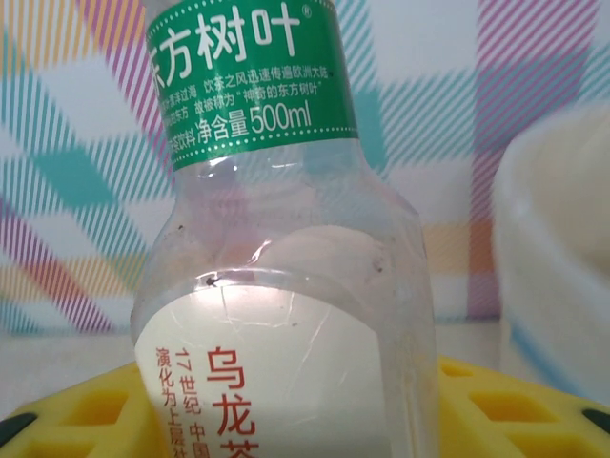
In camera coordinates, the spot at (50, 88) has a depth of forty centimetres.
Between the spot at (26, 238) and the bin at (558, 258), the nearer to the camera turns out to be the bin at (558, 258).
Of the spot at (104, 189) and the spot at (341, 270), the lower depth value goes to the spot at (341, 270).
